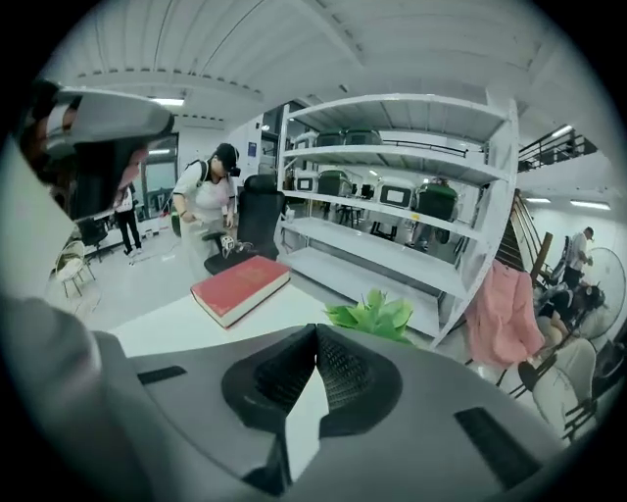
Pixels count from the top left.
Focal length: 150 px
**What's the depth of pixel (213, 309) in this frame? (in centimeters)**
29.7 centimeters

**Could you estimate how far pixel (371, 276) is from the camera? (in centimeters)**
175.8 centimeters

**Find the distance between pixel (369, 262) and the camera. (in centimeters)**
185.4 centimeters

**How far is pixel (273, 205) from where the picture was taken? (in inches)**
48.7 inches

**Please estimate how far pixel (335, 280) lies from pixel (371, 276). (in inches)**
19.5 inches

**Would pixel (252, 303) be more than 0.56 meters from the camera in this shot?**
Nope

